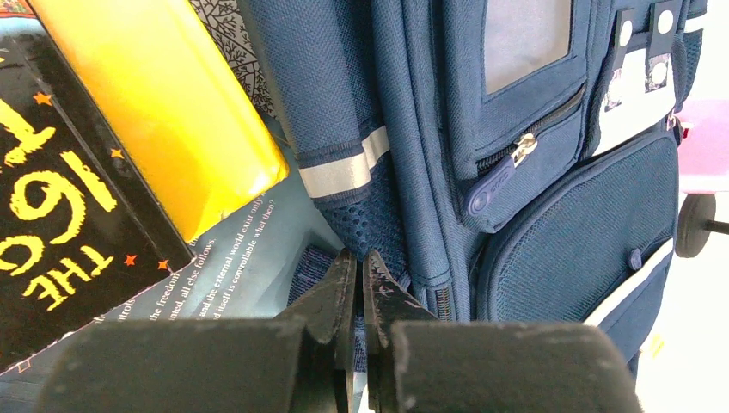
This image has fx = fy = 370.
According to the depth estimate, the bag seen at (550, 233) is 21.3 cm from the camera.
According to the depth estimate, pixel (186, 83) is 12.3 cm from the camera.
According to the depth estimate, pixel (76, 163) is 9.4 cm from the camera.
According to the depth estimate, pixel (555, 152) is 20.2 cm from the camera.
